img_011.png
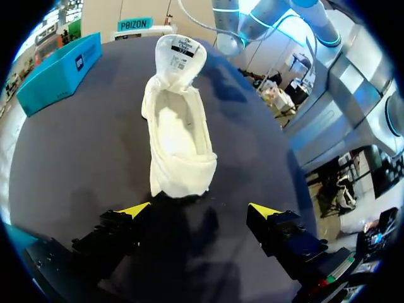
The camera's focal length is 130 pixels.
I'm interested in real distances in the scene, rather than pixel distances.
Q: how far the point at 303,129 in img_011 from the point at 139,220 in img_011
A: Straight line: 28.5 inches.
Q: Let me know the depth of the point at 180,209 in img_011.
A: Estimated at 7.7 inches.
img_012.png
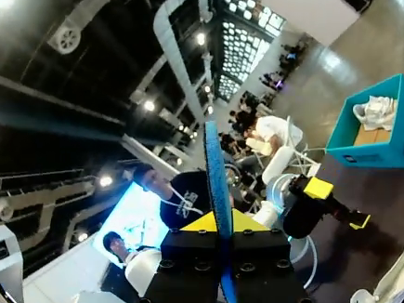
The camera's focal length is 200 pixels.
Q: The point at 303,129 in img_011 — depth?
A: Roughly 20.2 inches.
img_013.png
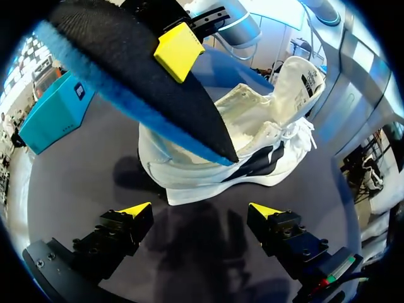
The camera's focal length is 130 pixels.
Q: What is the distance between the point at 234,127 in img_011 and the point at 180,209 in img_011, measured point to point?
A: About 8.6 inches.
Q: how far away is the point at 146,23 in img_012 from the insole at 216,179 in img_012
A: Roughly 241.7 inches in a straight line.
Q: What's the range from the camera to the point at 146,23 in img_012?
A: 184.5 inches.
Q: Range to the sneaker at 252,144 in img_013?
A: 4.4 inches from the camera.
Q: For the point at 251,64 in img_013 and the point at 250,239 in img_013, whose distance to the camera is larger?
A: The point at 251,64 in img_013 is deeper.
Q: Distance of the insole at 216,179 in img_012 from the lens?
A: Estimated at 4.0 inches.
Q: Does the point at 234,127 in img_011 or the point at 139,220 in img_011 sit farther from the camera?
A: The point at 234,127 in img_011 is further away.
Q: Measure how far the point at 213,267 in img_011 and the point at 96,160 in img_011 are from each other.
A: roughly 11.0 inches
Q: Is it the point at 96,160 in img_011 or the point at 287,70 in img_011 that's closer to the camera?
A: The nearer one is the point at 96,160 in img_011.
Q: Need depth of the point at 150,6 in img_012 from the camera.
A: It's 170.5 inches away.
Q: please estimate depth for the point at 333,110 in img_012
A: 106.3 inches or so.
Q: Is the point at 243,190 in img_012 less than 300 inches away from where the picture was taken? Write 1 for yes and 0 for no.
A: 1
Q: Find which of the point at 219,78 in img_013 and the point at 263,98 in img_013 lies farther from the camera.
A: The point at 219,78 in img_013, by depth.
